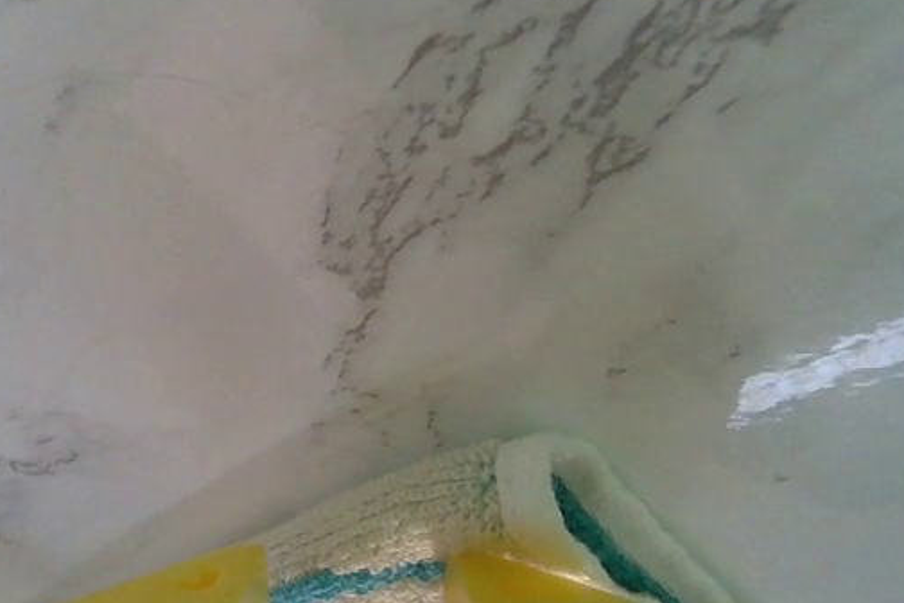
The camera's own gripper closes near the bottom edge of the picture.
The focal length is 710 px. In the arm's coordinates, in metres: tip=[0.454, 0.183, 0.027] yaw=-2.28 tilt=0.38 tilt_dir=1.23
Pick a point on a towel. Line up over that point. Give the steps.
Towel: at (359, 562)
Where the gripper would land: (375, 541)
Gap right in the image ≈ -0.002 m
Gap up in the image ≈ -0.004 m
Image right, in the arm's axes = (cos(yaw), sin(yaw)) = (cos(-2.28), sin(-2.28)) = (-0.651, -0.759)
Image up, in the arm's axes = (-sin(yaw), cos(yaw)) = (0.759, -0.651)
Move = gap right × image right + gap up × image up = -0.002 × (-0.651, -0.759) + (-0.004) × (0.759, -0.651) = (-0.002, 0.004) m
New position = tip + move = (0.454, 0.183) + (-0.002, 0.004) = (0.452, 0.187) m
Length of the move = √((-0.002)² + 0.004²) = 0.004 m
Lined up before the move (within 0.02 m)? 0.004 < 0.02, so yes
